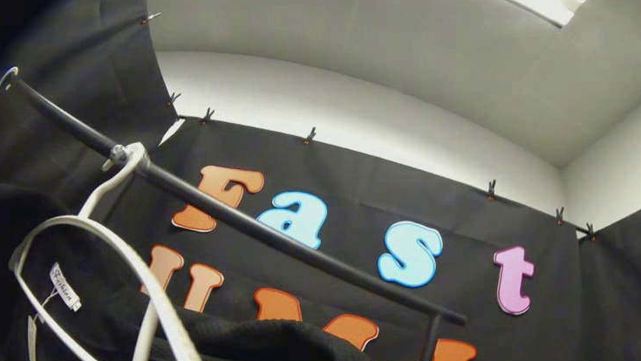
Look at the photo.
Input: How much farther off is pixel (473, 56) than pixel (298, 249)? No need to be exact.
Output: Approximately 5 ft.
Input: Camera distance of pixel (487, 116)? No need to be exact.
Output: Approximately 7 ft.
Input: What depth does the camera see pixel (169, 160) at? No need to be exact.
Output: Approximately 4 ft.
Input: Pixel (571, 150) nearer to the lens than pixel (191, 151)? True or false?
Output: False.
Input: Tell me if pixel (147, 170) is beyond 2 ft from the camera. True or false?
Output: False.
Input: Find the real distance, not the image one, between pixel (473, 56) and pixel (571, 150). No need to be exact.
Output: Approximately 5 ft.
